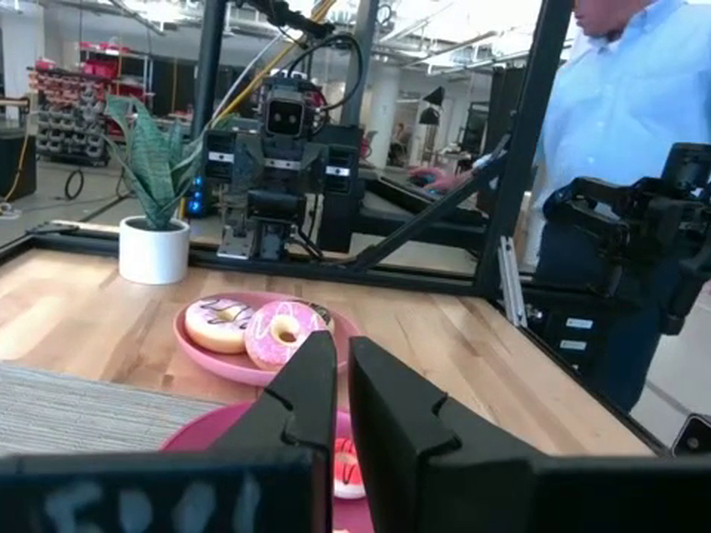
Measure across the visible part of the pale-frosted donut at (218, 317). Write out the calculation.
Real span ≈ 6.9 cm
Edges: (186, 317), (245, 331)
Apparent span = sqrt((245 - 186)^2 + (331 - 317)^2) = 61 px
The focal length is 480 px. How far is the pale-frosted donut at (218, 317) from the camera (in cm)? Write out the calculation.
Depth = focal length * real span / apparent span = 480 * 6.9 / 61 = 54.3 cm
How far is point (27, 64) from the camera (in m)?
4.444
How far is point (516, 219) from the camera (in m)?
0.825
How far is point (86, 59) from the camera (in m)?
4.486
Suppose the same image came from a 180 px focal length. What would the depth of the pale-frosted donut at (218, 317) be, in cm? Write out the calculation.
Depth = focal length * real span / apparent span = 180 * 6.9 / 61 = 20.4 cm
